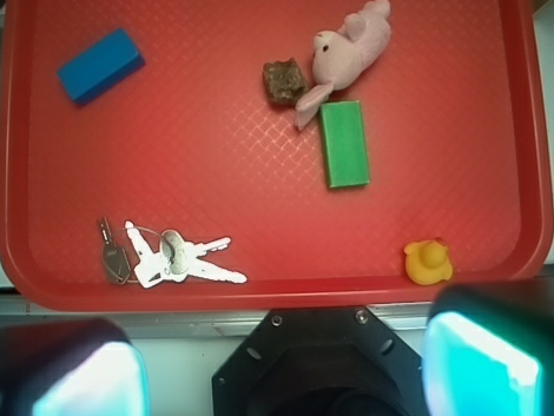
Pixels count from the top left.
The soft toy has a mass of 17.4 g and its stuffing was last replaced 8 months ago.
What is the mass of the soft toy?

17.4 g

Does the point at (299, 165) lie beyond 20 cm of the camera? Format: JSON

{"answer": true}

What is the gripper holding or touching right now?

Nothing, it's empty.

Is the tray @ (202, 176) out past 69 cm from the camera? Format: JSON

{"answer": false}

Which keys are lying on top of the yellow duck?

No keys are on the duck; they lie apart from it, at the lower left of the tray.

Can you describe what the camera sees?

A red tray with a textured surface holds a blue block, a green block, a pink soft toy, a small rough brown lump, a bunch of keys and a yellow rubber duck. The items are spread out, with the keys and duck near the lower edge. Black gripper parts, with bright pale-blue areas at the lower corners, show at the bottom of the view.

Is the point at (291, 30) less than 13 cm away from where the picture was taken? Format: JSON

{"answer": false}

